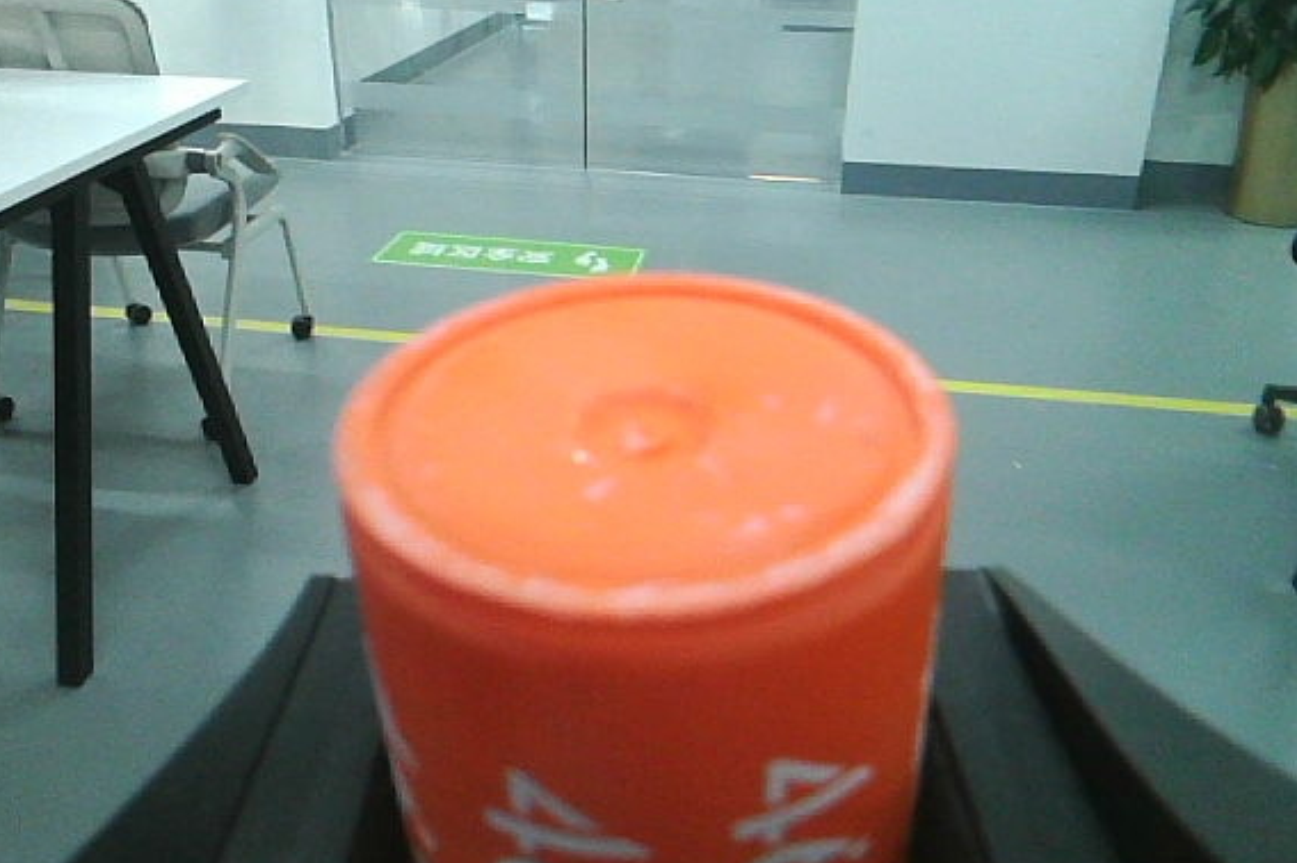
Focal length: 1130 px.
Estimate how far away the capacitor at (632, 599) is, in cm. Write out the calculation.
Real span ≈ 4.0 cm
Opposite edges: (359, 599), (941, 599)
Apparent span = 941 - 359 = 582 px
Distance = focal length * real span / apparent span = 1130 * 4.0 / 582 = 7.8 cm
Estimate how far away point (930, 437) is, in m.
0.080
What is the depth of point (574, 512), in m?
0.074
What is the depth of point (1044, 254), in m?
3.445
